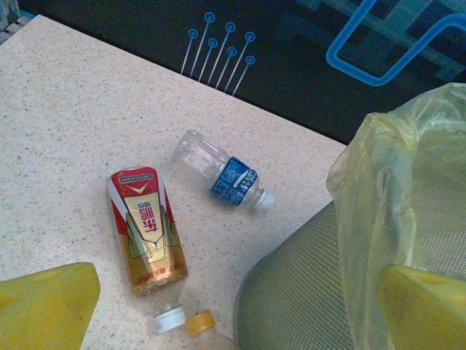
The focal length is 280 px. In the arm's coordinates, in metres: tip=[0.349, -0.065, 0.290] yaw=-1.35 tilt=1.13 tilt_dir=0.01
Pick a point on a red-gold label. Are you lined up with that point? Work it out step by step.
Red-gold label: at (148, 233)
Spot straight below the gripper: (133, 341)
Offset right in the image ≈ -0.012 m, after correcting for the viewing angle (in raw pixels, the point is right of the landing spot)
Offset up in the image ≈ 0.096 m
Image right, in the arm's axes = (cos(yaw), sin(yaw)) = (cos(-1.35), sin(-1.35)) = (0.219, -0.976)
Image up, in the arm's axes = (-sin(yaw), cos(yaw)) = (0.976, 0.219)
Move = offset right × image right + offset up × image up = -0.012 × (0.219, -0.976) + 0.096 × (0.976, 0.219) = (0.091, 0.033) m
Target = tip + move = (0.349, -0.065) + (0.091, 0.033) = (0.440, -0.032) m
Distance to move = √(0.091² + 0.033²) = 0.097 m
Lined up (within 0.02 m)? 0.097 ≥ 0.02, so no
